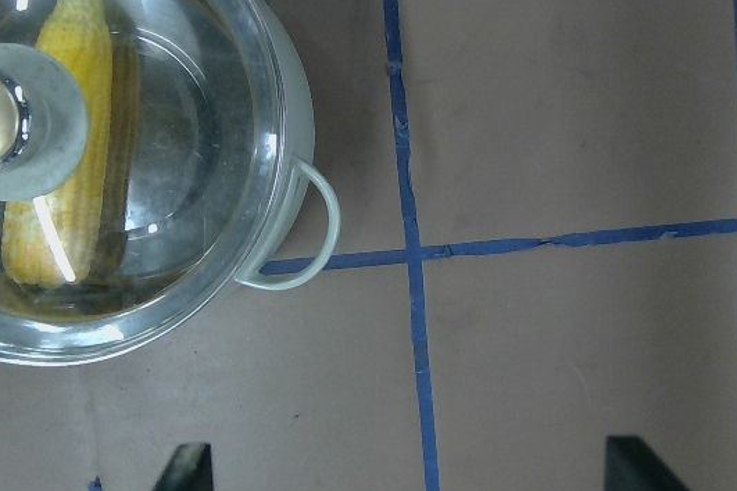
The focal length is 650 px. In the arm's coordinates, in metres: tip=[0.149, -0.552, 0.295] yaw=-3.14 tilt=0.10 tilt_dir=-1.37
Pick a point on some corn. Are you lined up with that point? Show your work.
Corn: at (83, 38)
Spot straight below the gripper: (384, 297)
Gap right in the picture ≈ -0.163 m
Gap up in the picture ≈ 0.158 m
Picture right, in the arm's axes = (cos(yaw), sin(yaw)) = (cos(-3.14), sin(-3.14)) = (-1.000, -0.002)
Picture up, in the arm's axes = (-sin(yaw), cos(yaw)) = (0.002, -1.000)
Move = gap right × picture right + gap up × picture up = -0.163 × (-1.000, -0.002) + 0.158 × (0.002, -1.000) = (0.163, -0.158) m
Target = tip + move = (0.149, -0.552) + (0.163, -0.158) = (0.312, -0.710) m
Length of the move = √(0.163² + (-0.158)²) = 0.227 m
Lined up (within 0.02 m)? 0.227 ≥ 0.02, so no
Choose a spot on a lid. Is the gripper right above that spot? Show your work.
Lid: at (189, 96)
Spot straight below the gripper: (384, 297)
Gap right in the picture ≈ -0.109 m
Gap up in the picture ≈ 0.127 m
Picture right, in the arm's axes = (cos(yaw), sin(yaw)) = (cos(-3.14), sin(-3.14)) = (-1.000, -0.002)
Picture up, in the arm's axes = (-sin(yaw), cos(yaw)) = (0.002, -1.000)
Move = gap right × picture right + gap up × picture up = -0.109 × (-1.000, -0.002) + 0.127 × (0.002, -1.000) = (0.109, -0.127) m
Target = tip + move = (0.149, -0.552) + (0.109, -0.127) = (0.258, -0.679) m
Length of the move = √(0.109² + (-0.127)²) = 0.167 m
Lined up (within 0.02 m)? 0.167 ≥ 0.02, so no
